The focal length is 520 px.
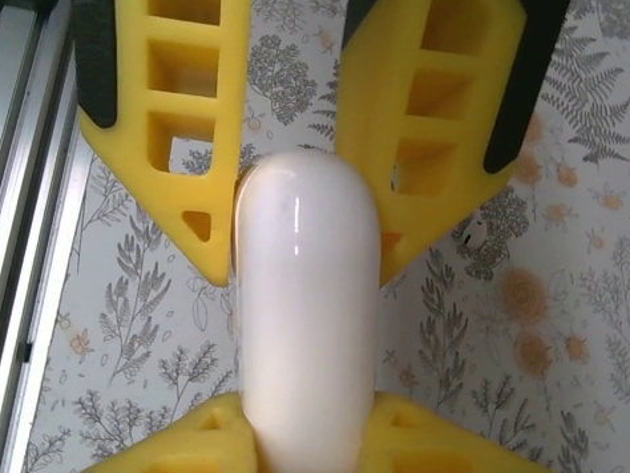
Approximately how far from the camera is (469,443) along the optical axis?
0.074 m

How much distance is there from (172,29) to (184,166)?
10.82 inches

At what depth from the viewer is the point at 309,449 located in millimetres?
76

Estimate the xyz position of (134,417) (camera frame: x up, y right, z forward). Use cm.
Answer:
(-10.2, -10.1, 28.9)

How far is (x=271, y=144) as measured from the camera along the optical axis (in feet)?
1.195

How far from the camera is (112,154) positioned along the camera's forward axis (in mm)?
82

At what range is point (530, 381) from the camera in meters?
0.363

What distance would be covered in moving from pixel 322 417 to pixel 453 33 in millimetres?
66

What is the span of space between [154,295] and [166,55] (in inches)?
9.89

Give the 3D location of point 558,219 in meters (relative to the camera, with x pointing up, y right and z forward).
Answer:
(0.013, 0.191, 0.412)

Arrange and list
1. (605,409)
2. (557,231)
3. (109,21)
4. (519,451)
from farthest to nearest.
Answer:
(557,231) > (605,409) > (519,451) > (109,21)

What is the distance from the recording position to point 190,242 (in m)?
0.089

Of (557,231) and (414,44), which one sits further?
(557,231)

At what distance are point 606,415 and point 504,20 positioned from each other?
375 millimetres

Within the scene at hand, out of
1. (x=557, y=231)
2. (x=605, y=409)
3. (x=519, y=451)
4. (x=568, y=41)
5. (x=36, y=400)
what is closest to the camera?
(x=36, y=400)

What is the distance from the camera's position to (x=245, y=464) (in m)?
0.069

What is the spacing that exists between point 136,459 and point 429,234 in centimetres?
5.9

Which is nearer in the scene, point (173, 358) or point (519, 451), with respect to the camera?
point (173, 358)

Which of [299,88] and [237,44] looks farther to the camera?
[299,88]

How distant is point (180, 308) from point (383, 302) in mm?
133

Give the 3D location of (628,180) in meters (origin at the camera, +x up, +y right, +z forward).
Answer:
(0.048, 0.265, 0.445)

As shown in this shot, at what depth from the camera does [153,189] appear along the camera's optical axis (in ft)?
0.276

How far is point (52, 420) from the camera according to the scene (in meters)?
0.278
